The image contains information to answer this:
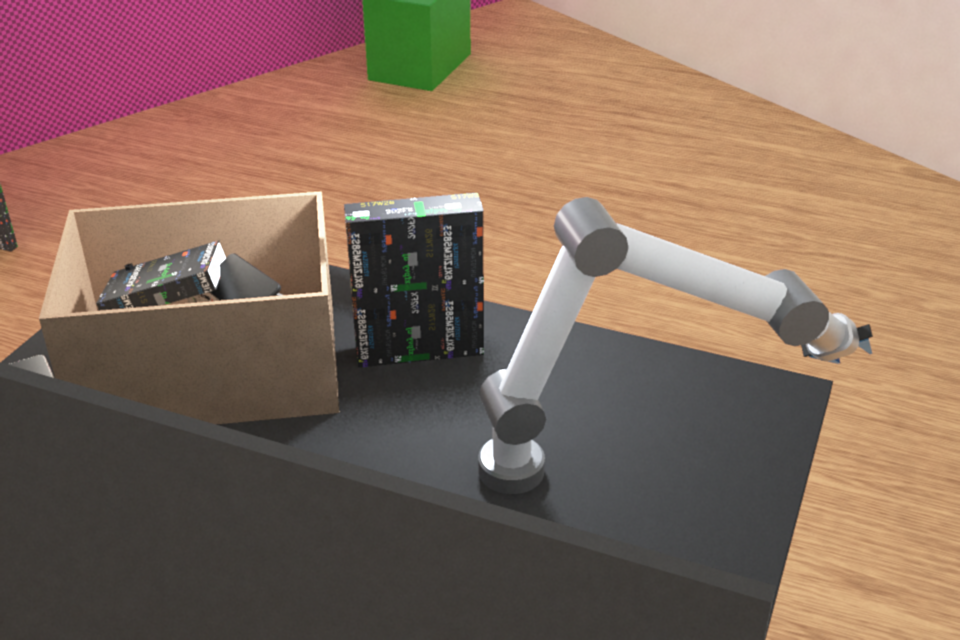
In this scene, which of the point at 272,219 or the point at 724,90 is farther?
the point at 724,90

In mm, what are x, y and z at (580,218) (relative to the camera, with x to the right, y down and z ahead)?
(126, -127, 1468)

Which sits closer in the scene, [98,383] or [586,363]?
[98,383]

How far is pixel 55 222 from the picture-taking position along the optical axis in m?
4.016

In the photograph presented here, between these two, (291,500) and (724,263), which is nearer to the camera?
(291,500)

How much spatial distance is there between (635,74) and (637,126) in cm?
49.0

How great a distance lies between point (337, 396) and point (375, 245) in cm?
23.7

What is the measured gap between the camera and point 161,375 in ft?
5.631

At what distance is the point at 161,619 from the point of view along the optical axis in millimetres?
1421

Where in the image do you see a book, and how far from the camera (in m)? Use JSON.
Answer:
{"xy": [164, 279], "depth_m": 1.764}

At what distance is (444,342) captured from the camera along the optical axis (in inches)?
74.49

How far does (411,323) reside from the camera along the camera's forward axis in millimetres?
1860

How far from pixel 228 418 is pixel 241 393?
5.2 centimetres

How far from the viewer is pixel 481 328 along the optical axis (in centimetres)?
188.7

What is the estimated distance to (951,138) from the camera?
13.711 feet

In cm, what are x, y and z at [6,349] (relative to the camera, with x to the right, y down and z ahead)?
(-138.6, 8.6, 343.4)

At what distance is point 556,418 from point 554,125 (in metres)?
2.953

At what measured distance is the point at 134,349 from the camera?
1.683m
